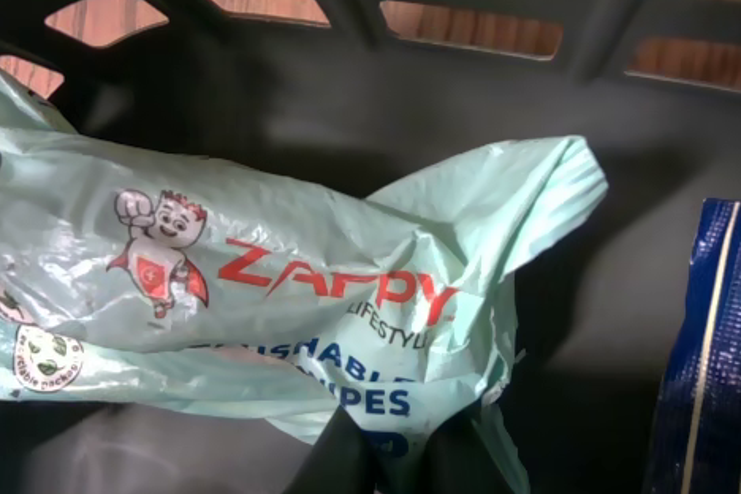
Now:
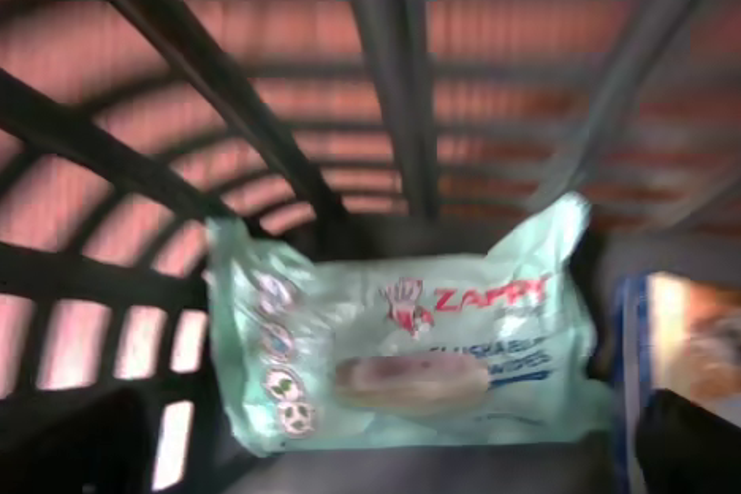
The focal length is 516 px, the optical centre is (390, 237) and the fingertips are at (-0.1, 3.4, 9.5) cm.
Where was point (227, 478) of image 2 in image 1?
[56, 422]
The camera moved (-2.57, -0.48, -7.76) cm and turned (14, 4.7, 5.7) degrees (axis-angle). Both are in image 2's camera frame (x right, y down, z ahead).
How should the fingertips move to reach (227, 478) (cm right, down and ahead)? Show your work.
In image 1: (56, 422)
Lens distortion: small
Without the rotation = (56, 422) rotated by (-14, -4.7, -5.7) degrees = (-32, 644)
Parallax in x = -32 - 227 = -259 px
Pixels from centre = -32 - 390 = -422 px
Depth = (focal length · move right - pixels from centre · move ahead) / parallax = (516 · (-2.57) - (-422) · (-7.76)) / (-259) = (-1326.12 - 3274.72) / (-259) = -4600.84 / (-259) = 17.8 cm
Right of the camera = (x - centre x) · depth / focal length = (227 - 390) · 17.8 / 516 = -5.6 cm
Down from the camera = (y - centre y) · depth / focal length = (478 - 237) · 17.8 / 516 = 8.3 cm
Offset = (right, down, depth) - fingertips = (-5.6, 8.3, 17.8) - (-0.1, 3.4, 9.5) = (-5.5, 4.9, 8.3) cm
Would closing now pinch that exact spot? no
